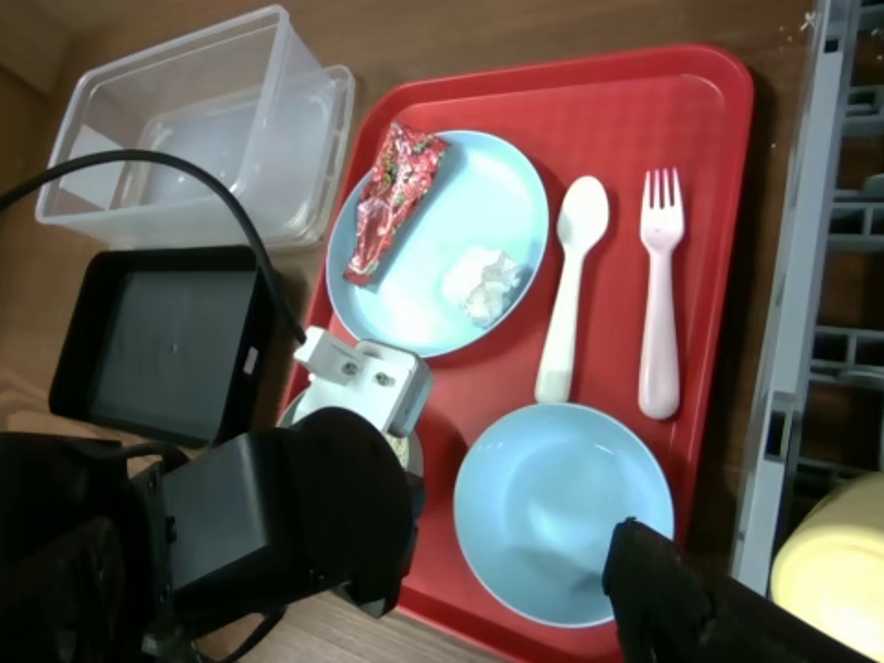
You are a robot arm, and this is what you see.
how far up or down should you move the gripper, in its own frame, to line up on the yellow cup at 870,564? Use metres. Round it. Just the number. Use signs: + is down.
0.09

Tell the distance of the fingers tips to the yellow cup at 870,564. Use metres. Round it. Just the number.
0.21

